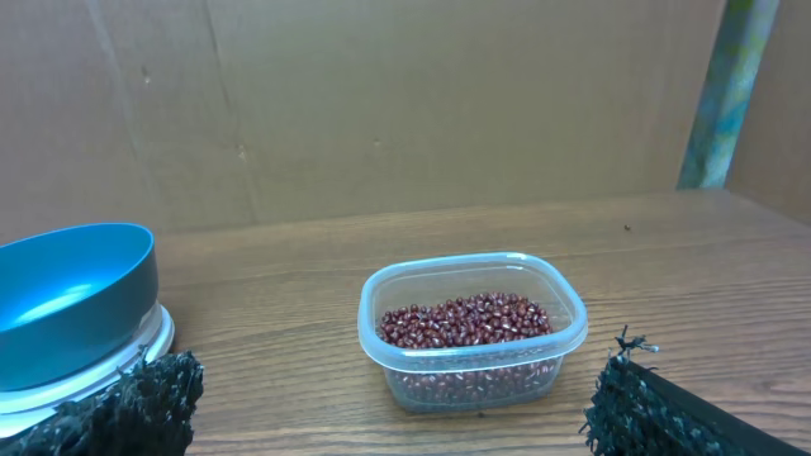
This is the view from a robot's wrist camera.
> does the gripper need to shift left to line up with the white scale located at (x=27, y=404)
yes
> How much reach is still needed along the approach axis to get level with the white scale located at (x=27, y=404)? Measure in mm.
136 millimeters along the approach axis.
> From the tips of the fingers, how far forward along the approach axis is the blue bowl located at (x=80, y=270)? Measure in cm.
26.5 centimeters.
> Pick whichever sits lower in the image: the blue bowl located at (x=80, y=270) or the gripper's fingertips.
In the image, the gripper's fingertips appear lower than the blue bowl located at (x=80, y=270).
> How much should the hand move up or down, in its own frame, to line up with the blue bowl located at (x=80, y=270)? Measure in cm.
The TCP, moving up or down in the end effector's frame to center on the blue bowl located at (x=80, y=270), needs to go 13.1 centimeters down.
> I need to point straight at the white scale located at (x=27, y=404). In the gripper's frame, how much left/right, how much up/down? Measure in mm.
Go 265 millimeters to the left and 163 millimeters down.
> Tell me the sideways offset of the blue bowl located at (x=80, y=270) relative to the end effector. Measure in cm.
31.1 centimeters to the left, roughly.
